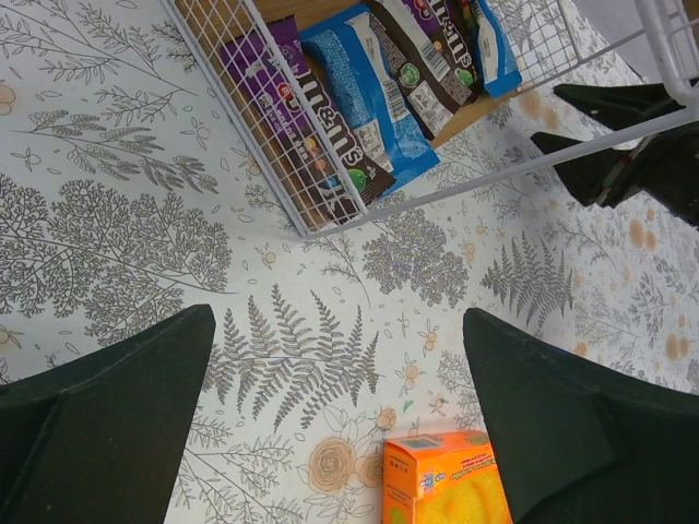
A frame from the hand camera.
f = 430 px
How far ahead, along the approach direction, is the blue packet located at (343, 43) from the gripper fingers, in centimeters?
23.2 cm
